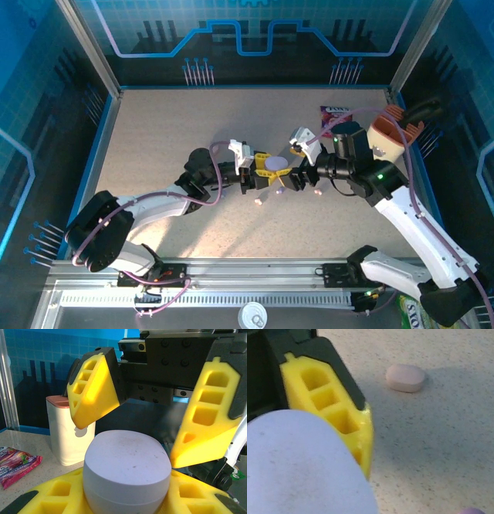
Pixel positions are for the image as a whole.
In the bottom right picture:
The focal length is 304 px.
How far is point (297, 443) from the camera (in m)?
0.10
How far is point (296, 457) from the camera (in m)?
0.10
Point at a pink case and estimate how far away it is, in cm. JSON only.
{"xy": [406, 378], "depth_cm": 46.7}
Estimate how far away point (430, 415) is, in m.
0.46
